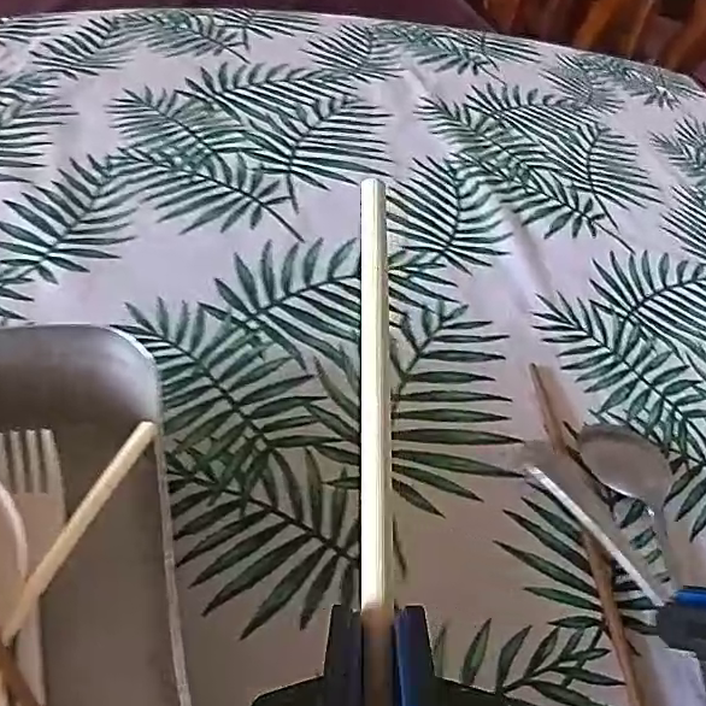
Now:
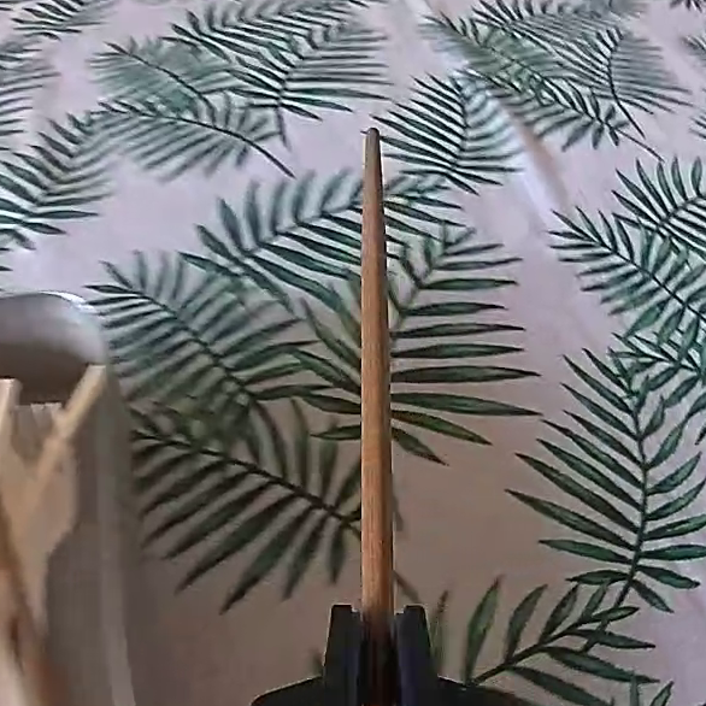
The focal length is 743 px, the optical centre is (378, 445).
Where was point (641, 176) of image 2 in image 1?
[615, 266]
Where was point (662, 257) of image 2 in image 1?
[631, 342]
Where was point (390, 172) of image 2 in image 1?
[393, 246]
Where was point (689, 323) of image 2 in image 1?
[654, 403]
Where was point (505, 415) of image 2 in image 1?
[493, 475]
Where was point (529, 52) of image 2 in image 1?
[517, 141]
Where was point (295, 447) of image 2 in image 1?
[309, 492]
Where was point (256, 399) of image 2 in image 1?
[272, 445]
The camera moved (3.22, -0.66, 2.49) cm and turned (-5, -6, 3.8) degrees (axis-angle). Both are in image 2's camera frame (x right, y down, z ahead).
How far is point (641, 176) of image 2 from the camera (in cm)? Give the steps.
Same point in image 1: (615, 266)
Lens distortion: too large to triangulate
Depth ≈ 36.1 cm
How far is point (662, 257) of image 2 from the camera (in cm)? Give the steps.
Same point in image 1: (631, 342)
Lens distortion: too large to triangulate
Depth ≈ 32.5 cm
